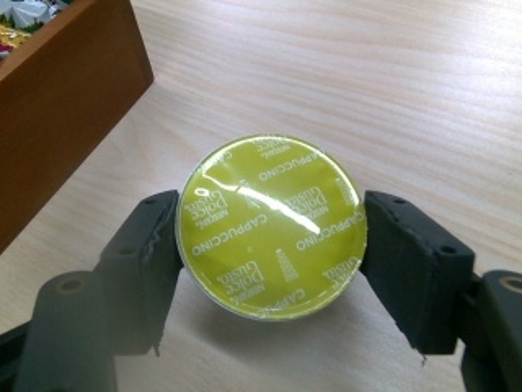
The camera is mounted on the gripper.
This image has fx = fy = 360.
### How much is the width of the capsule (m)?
about 0.047 m

